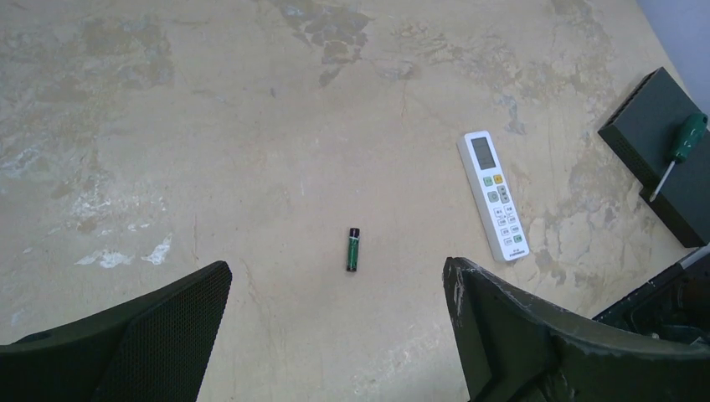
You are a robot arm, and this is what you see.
(1) Relative to the hand, does the remote control seen at (486, 180) fall on the left or right?
Solution: right
(2) Along the gripper's forward direction, how far do the fingertips have left to the remote control seen at (486, 180)? Measure in cm.
Solution: roughly 20.6 centimetres
